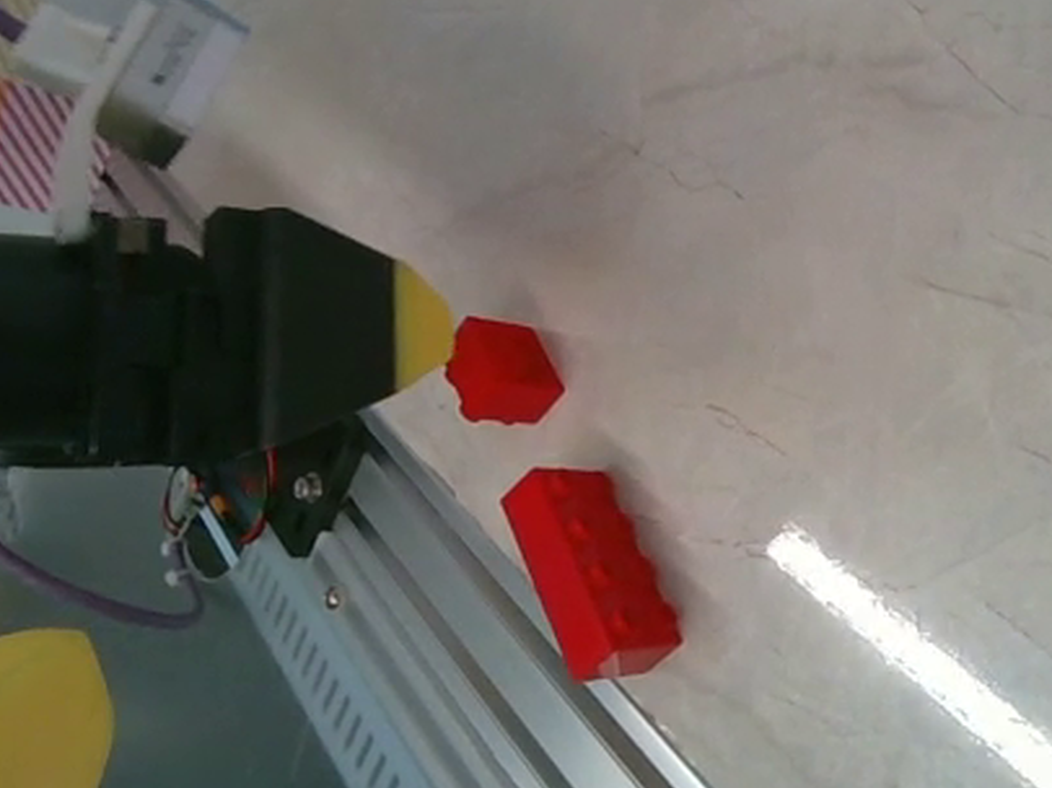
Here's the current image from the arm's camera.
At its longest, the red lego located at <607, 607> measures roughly 6.6 centimetres.
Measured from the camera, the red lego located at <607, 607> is 29.6 centimetres away.
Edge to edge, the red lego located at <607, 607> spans 3.3 centimetres.
